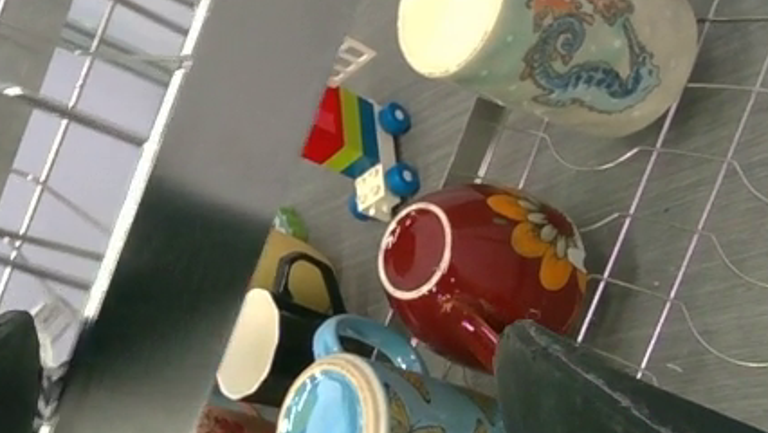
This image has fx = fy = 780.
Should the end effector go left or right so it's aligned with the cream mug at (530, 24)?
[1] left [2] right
2
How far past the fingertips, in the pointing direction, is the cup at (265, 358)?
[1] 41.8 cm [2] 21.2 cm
2
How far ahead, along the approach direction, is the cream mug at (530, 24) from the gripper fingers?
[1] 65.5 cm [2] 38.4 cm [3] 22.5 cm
3
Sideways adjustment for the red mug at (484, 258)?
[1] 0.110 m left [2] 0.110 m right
2
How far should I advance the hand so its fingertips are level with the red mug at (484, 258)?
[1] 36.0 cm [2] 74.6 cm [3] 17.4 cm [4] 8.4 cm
3
